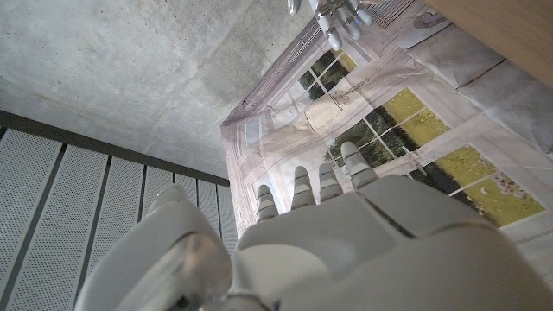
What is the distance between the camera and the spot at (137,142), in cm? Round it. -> about 122 centimeters
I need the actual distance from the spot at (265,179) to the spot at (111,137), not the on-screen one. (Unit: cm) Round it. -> about 106 centimeters
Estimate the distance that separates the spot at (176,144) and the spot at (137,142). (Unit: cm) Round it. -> about 22 centimeters
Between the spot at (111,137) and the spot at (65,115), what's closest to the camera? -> the spot at (65,115)
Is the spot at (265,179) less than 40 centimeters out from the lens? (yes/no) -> no
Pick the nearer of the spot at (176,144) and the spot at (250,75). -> the spot at (250,75)
